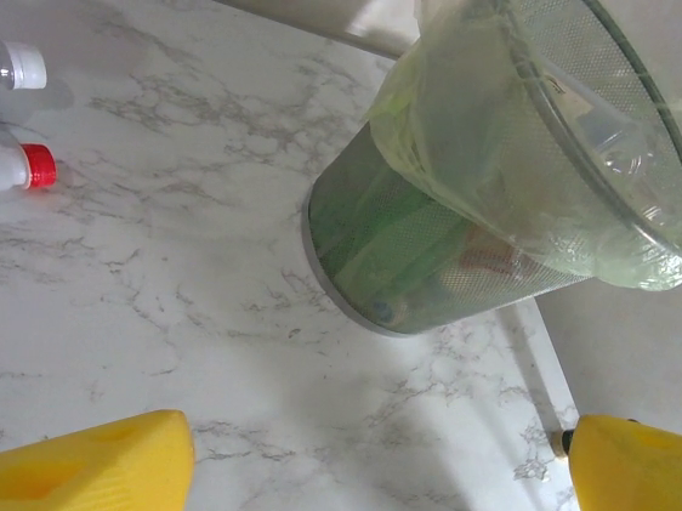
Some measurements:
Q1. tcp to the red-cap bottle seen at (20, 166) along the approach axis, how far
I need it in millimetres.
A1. Approx. 250mm

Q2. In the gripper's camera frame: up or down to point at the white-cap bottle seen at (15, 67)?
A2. Up

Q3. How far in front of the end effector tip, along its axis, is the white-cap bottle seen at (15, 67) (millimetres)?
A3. Approx. 287mm

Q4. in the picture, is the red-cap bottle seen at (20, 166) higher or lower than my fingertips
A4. Higher

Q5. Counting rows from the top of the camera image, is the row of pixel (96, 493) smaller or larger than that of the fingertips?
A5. Larger

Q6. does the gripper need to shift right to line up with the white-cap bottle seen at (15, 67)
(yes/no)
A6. No

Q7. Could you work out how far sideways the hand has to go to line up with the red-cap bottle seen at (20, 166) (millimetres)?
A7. 251mm left

